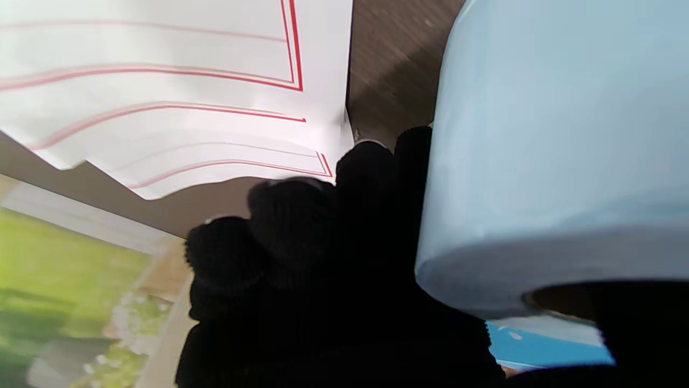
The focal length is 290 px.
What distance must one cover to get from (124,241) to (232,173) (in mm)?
316

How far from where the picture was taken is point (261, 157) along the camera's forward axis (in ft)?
0.50

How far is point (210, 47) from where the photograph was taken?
0.306 feet

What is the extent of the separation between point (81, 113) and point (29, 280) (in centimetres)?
34.5

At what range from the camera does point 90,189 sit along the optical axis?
0.29 m

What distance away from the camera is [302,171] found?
156 millimetres

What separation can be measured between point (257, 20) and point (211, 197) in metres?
0.18

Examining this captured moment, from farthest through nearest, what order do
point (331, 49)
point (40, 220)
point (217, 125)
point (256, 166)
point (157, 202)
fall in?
1. point (40, 220)
2. point (157, 202)
3. point (256, 166)
4. point (217, 125)
5. point (331, 49)

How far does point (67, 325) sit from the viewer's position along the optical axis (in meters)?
0.32

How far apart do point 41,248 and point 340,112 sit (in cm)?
43.0

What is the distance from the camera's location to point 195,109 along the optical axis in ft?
0.41

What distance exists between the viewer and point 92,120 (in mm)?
121

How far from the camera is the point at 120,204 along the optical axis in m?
0.33

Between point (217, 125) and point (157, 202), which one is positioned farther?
point (157, 202)

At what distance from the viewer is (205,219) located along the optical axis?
29.0 cm

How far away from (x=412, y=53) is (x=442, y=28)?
0.035 ft

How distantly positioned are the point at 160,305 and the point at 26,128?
33.9 cm

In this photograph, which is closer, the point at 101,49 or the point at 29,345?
the point at 101,49

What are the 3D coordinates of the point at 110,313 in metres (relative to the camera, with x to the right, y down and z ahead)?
(-0.286, 0.145, 0.345)

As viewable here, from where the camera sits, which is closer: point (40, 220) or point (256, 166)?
point (256, 166)

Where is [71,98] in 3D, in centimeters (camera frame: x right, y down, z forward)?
(-10.3, -3.4, 10.7)

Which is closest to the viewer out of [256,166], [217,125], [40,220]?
[217,125]

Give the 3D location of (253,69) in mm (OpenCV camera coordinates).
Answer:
(-33, -41, 99)
